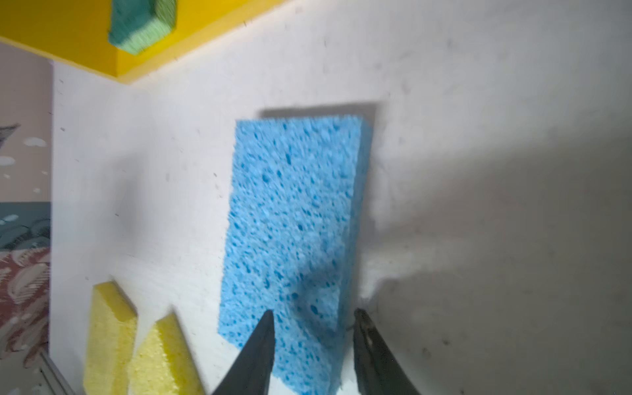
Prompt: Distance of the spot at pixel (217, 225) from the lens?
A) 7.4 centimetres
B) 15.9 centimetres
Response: B) 15.9 centimetres

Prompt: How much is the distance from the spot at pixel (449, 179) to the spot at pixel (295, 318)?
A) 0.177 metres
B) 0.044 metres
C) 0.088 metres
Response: C) 0.088 metres

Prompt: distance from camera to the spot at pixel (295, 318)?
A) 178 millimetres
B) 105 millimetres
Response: B) 105 millimetres

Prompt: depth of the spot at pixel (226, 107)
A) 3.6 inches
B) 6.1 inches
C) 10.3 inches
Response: B) 6.1 inches

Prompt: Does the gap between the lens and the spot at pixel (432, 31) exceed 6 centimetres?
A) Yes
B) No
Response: A) Yes

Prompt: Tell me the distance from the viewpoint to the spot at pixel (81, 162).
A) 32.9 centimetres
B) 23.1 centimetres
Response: A) 32.9 centimetres

